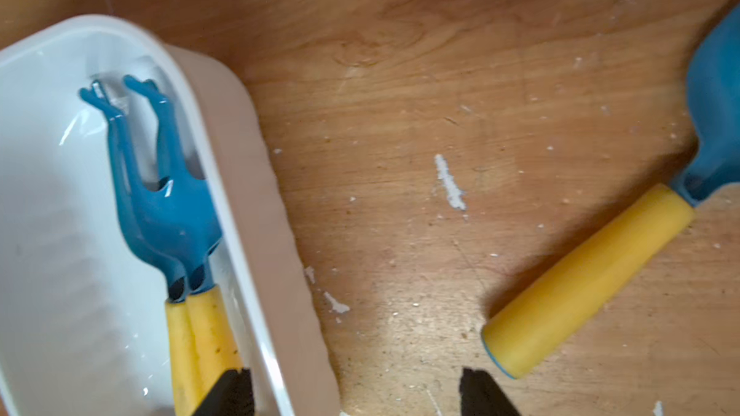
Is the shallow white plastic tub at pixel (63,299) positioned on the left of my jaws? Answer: yes
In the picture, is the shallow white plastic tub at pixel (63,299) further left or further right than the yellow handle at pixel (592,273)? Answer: left
